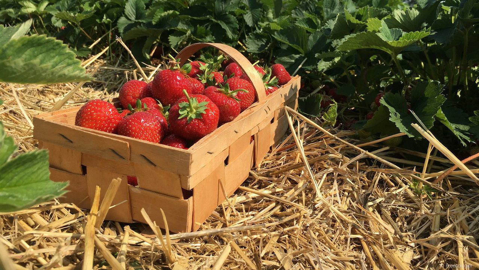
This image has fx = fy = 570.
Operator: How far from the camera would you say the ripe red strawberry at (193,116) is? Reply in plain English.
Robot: The ripe red strawberry at (193,116) has a depth from the camera of 51.8 cm.
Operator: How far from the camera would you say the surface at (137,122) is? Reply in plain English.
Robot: The surface at (137,122) has a depth from the camera of 51.5 cm.
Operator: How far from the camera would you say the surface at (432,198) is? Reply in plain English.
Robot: The surface at (432,198) has a depth from the camera of 58.9 cm.
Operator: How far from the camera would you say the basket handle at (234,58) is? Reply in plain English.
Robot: The basket handle at (234,58) has a depth from the camera of 60.4 cm.
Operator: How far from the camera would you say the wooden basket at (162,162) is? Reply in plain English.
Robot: The wooden basket at (162,162) has a depth from the camera of 48.7 cm.
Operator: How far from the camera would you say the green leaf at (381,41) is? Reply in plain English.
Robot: The green leaf at (381,41) has a depth from the camera of 61.7 cm.
